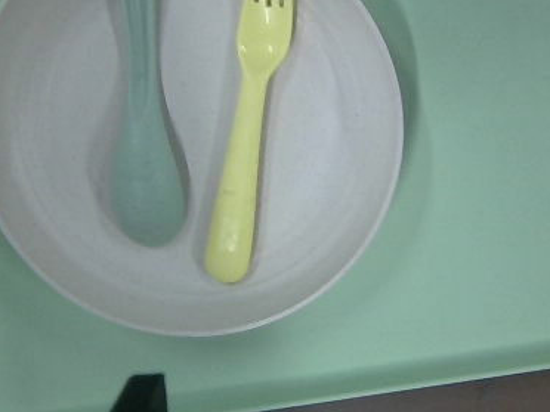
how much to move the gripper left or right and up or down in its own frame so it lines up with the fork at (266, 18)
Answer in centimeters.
left 3.9 cm; up 9.9 cm
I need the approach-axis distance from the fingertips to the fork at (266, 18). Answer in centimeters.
17.0 cm
